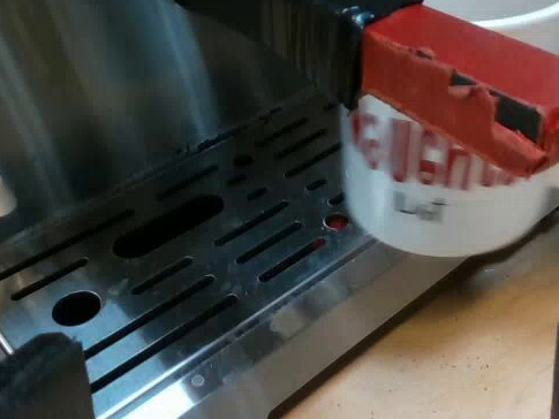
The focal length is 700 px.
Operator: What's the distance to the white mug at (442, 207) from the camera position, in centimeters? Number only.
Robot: 25.9
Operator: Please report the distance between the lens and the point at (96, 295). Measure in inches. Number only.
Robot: 11.5
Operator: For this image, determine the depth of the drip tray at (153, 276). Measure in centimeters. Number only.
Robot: 29.7
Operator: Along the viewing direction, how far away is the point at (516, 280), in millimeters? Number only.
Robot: 355
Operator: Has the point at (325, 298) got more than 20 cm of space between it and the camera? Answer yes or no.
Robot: yes
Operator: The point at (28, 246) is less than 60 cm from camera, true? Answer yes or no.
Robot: yes
